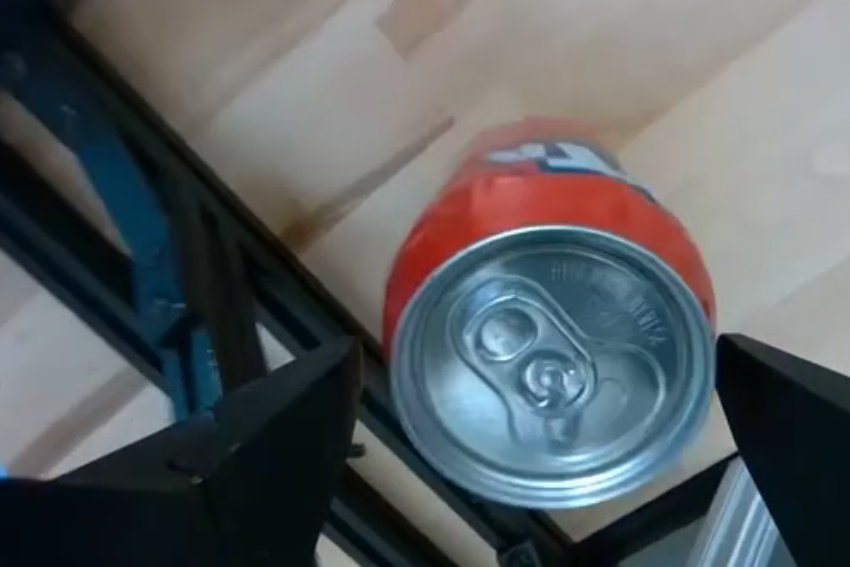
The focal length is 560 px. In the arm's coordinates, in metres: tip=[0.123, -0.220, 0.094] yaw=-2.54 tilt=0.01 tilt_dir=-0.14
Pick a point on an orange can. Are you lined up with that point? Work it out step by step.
Orange can: pixel (543, 355)
Spot straight below the gripper: (544, 362)
Offset right in the image ≈ -0.002 m
Offset up in the image ≈ 0.011 m
Image right, in the arm's axes = (cos(yaw), sin(yaw)) = (cos(-2.54), sin(-2.54)) = (-0.824, -0.566)
Image up, in the arm's axes = (-sin(yaw), cos(yaw)) = (0.566, -0.824)
Move = offset right × image right + offset up × image up = -0.002 × (-0.824, -0.566) + 0.011 × (0.566, -0.824) = (0.008, -0.008) m
New position = tip + move = (0.123, -0.220) + (0.008, -0.008) = (0.131, -0.228) m
Distance to move = √(0.008² + (-0.008)²) = 0.011 m
Lined up (within 0.02 m)? 0.011 < 0.02, so yes
